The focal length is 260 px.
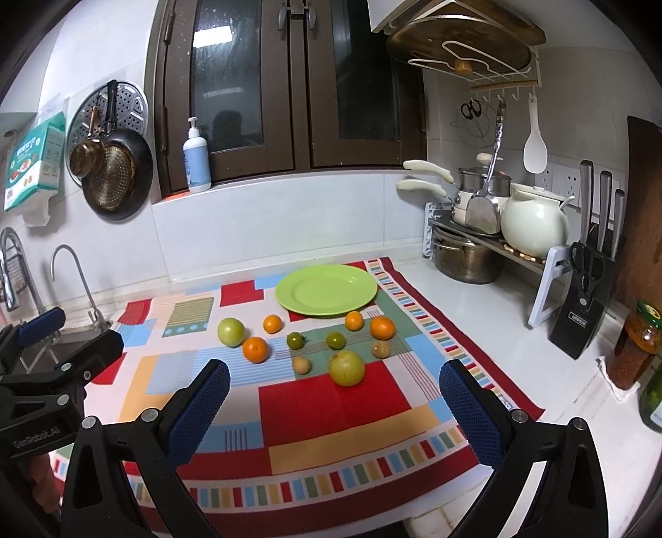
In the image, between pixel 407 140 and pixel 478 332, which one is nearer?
pixel 478 332

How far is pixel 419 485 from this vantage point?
19.2cm

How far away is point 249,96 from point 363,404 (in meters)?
0.708

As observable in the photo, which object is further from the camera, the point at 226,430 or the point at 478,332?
the point at 478,332

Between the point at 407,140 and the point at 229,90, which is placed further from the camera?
the point at 407,140

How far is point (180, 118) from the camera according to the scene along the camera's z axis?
45.5cm

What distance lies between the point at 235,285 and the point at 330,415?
419mm

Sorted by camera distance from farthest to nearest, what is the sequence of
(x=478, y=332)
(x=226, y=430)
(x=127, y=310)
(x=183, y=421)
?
(x=127, y=310) → (x=478, y=332) → (x=226, y=430) → (x=183, y=421)

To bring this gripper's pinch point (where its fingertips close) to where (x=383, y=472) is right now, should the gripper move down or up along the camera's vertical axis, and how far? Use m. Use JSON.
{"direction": "down", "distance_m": 0.163}

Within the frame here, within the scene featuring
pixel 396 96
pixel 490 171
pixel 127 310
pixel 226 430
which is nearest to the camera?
pixel 226 430

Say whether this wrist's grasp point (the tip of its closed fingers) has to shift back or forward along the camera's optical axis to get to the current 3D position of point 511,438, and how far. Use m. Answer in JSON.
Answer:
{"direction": "back", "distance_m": 0.075}

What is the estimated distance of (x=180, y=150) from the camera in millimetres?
494

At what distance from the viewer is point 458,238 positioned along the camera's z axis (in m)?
0.541

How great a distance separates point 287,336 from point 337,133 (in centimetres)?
52.3

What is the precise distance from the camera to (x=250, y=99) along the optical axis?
0.498 metres

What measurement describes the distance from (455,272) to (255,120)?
0.636 meters

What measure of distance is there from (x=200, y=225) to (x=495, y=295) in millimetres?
722

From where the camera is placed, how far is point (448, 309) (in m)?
0.482

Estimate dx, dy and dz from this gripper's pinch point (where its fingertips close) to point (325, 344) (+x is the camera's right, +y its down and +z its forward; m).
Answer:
(-0.017, 0.062, 0.284)

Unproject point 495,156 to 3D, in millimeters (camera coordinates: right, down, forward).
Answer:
(361, -289, 437)

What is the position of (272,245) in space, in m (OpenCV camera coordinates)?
(-0.154, -0.097, 0.613)

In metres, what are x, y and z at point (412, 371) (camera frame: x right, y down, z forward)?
(0.114, 0.127, 0.346)

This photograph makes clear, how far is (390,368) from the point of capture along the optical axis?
1.171 feet

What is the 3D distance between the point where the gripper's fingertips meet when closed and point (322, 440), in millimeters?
192

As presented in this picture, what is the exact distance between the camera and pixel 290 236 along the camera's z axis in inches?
24.26

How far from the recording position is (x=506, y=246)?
433 mm

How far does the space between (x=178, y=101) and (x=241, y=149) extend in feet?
0.773
